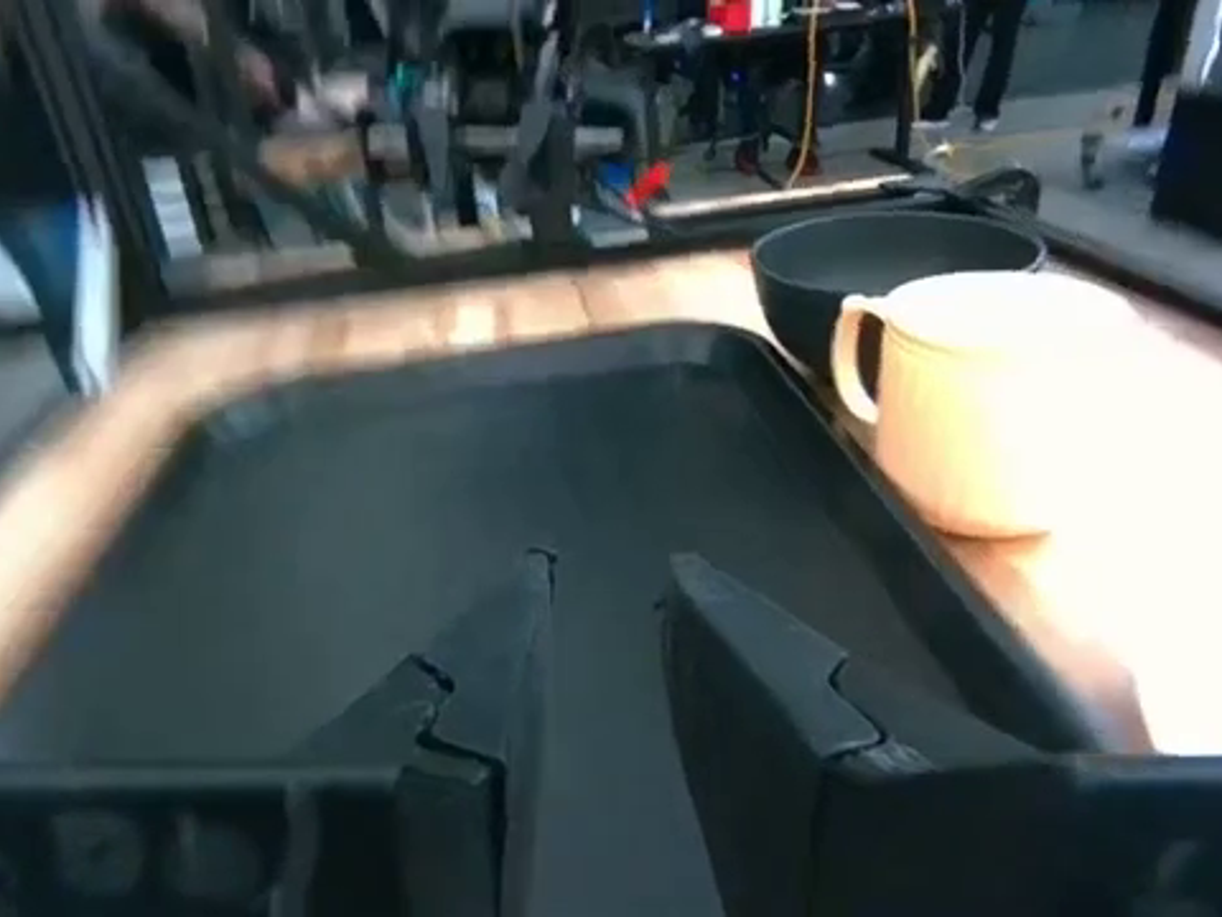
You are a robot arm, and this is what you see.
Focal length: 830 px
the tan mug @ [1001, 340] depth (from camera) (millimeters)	307
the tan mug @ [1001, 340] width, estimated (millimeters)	117
